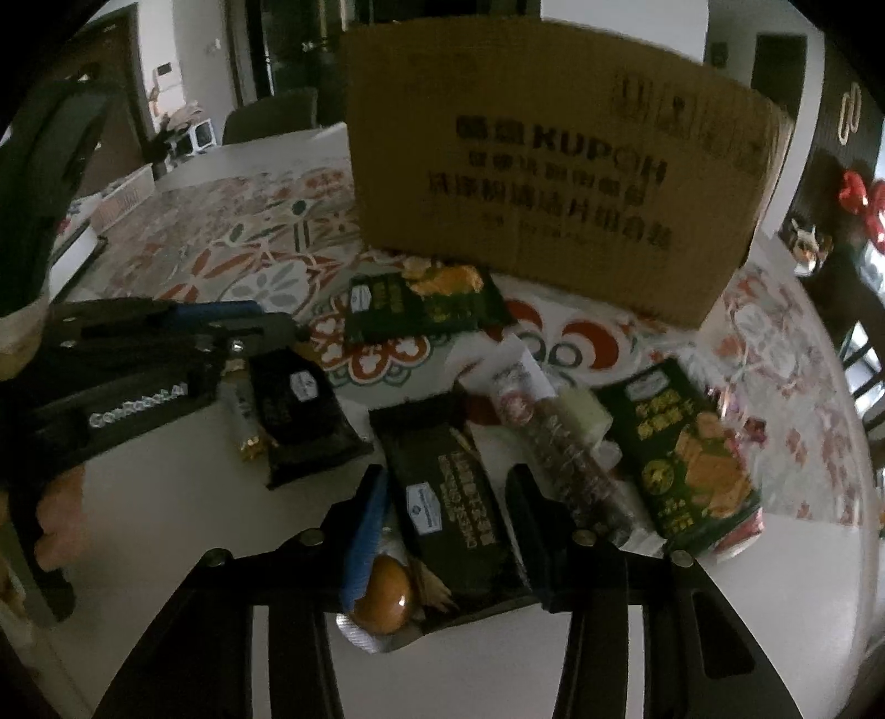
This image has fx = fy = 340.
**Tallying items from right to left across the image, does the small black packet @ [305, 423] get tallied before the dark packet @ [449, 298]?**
no

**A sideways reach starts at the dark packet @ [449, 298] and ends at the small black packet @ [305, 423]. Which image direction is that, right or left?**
left

